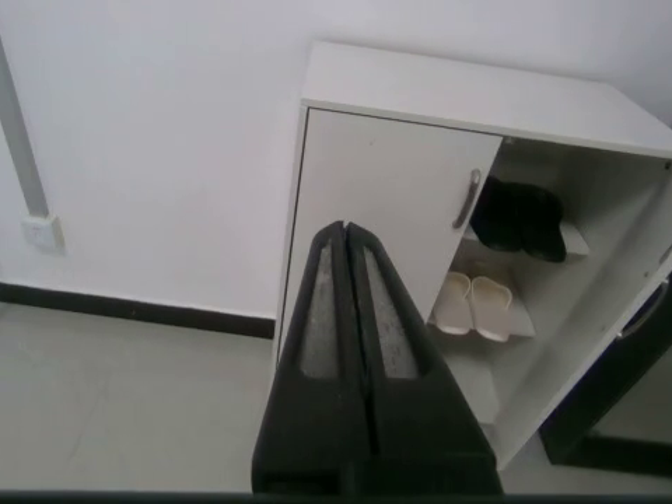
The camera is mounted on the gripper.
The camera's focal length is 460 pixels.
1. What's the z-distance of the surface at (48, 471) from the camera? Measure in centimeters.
82.5cm.
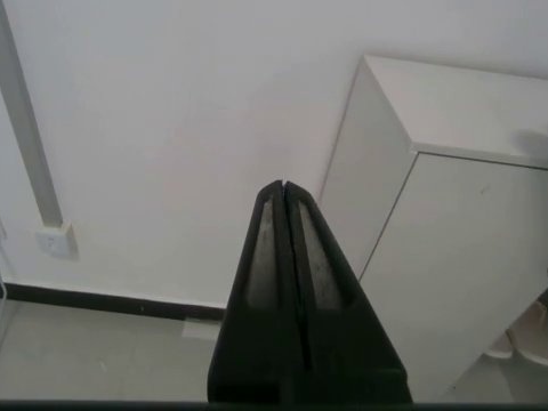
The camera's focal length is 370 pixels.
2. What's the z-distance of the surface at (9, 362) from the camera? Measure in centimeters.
80.7cm.
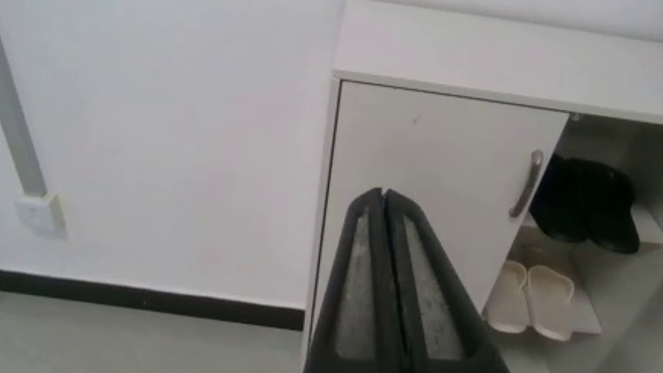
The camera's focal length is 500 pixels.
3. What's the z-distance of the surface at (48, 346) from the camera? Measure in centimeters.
100.5cm.
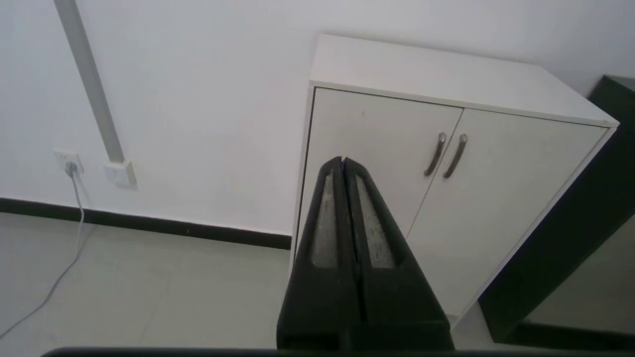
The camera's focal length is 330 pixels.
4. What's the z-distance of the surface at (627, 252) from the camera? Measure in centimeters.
66.5cm.
